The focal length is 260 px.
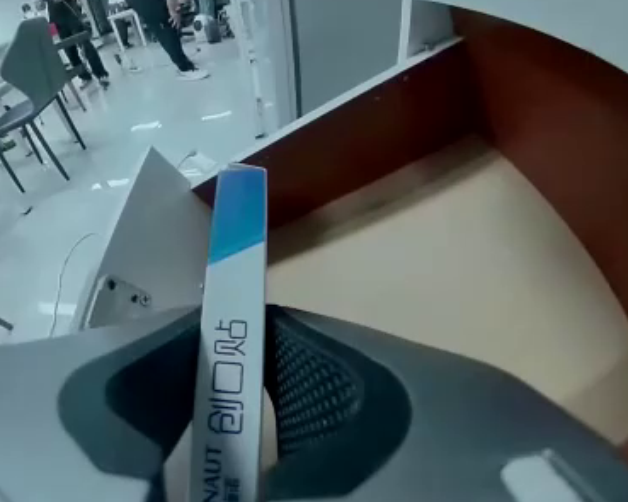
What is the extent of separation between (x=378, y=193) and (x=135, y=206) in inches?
8.33

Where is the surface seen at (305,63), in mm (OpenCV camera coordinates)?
(1, -397, 466)

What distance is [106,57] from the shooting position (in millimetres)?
2422

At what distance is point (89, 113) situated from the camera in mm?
1336

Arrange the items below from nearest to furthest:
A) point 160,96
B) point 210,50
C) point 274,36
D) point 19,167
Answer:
point 274,36, point 19,167, point 160,96, point 210,50

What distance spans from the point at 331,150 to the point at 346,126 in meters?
0.025

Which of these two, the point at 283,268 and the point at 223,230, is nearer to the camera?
the point at 223,230

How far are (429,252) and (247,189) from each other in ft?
0.521

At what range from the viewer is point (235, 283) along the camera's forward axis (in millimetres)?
95

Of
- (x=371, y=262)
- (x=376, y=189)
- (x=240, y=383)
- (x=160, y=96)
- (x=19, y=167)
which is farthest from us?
(x=160, y=96)

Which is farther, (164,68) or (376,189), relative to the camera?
(164,68)

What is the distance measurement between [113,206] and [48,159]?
90.0cm

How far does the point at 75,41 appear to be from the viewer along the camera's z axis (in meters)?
1.027

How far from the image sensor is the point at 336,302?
0.727ft

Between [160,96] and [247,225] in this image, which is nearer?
[247,225]

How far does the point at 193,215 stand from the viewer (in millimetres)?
207

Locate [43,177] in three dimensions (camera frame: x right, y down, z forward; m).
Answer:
(-1.490, -0.319, 0.895)

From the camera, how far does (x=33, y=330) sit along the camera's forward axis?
531mm

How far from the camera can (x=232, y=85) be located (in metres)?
1.527

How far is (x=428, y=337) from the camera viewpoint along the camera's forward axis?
0.597ft

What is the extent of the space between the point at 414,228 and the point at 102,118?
2.121 meters

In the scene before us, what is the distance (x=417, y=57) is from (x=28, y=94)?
1.340 metres

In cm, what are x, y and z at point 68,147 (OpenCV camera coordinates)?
(-154.3, -58.6, 106.5)
